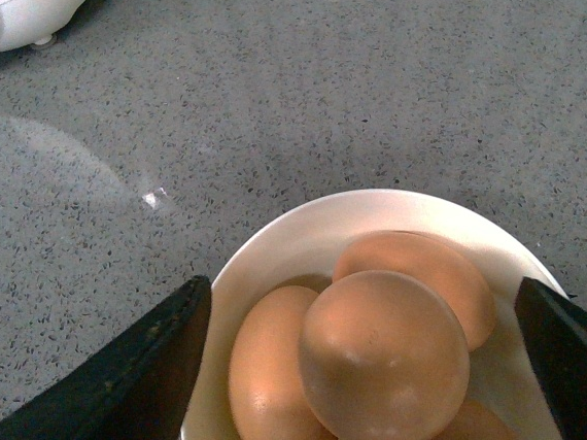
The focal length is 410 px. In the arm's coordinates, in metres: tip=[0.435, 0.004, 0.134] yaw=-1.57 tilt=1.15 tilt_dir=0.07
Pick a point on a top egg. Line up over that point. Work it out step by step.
Top egg: pixel (385, 351)
Spot straight below the gripper: (356, 289)
Error right in the image ≈ 0.006 m
Error up in the image ≈ -0.017 m
Image right, in the arm's axes = (cos(yaw), sin(yaw)) = (cos(-1.57), sin(-1.57)) = (0.001, -1.000)
Image up, in the arm's axes = (-sin(yaw), cos(yaw)) = (1.000, 0.001)
Move = error right × image right + error up × image up = 0.006 × (0.001, -1.000) + (-0.017) × (1.000, 0.001) = (-0.017, -0.006) m
New position = tip + move = (0.435, 0.004) + (-0.017, -0.006) = (0.418, -0.002) m
Distance to move = √((-0.017)² + (-0.006)²) = 0.018 m
Lined up to begin with (within 0.02 m)? 0.018 < 0.02, so yes
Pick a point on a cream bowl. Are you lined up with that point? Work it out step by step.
Cream bowl: pixel (292, 244)
Spot straight below the gripper: (356, 289)
Error right in the image ≈ -0.023 m
Error up in the image ≈ 0.029 m
Image right, in the arm's axes = (cos(yaw), sin(yaw)) = (cos(-1.57), sin(-1.57)) = (0.001, -1.000)
Image up, in the arm's axes = (-sin(yaw), cos(yaw)) = (1.000, 0.001)
Move = error right × image right + error up × image up = -0.023 × (0.001, -1.000) + 0.029 × (1.000, 0.001) = (0.029, 0.023) m
New position = tip + move = (0.435, 0.004) + (0.029, 0.023) = (0.464, 0.027) m
Distance to move = √(0.029² + 0.023²) = 0.037 m
Lined up (within 0.02 m)? 0.037 ≥ 0.02, so no
